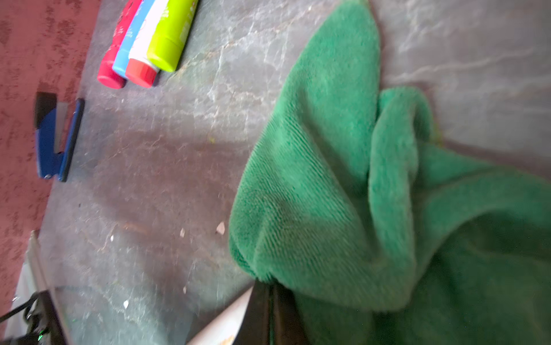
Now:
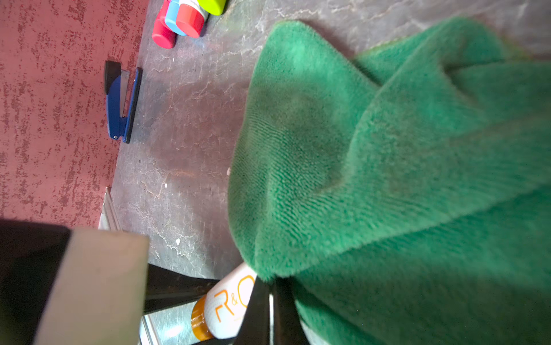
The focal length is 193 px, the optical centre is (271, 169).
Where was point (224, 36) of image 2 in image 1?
[177, 93]
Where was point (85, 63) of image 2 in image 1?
[8, 90]
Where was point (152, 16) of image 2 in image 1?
[98, 47]
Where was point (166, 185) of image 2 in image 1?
[112, 238]
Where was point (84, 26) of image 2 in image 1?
[9, 49]
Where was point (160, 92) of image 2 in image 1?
[106, 132]
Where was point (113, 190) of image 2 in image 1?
[42, 235]
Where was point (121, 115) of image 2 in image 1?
[56, 150]
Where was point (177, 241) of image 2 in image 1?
[125, 304]
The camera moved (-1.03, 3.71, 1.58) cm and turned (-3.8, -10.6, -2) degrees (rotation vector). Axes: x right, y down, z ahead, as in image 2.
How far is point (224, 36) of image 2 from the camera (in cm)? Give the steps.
In image 1: (177, 93)
Lens distortion: small, but non-square pixels can throw off triangulation
Depth ≈ 20.5 cm
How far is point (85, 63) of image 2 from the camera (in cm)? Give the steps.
In image 1: (8, 90)
Lens distortion: small, but non-square pixels can throw off triangulation
Depth ≈ 45.5 cm
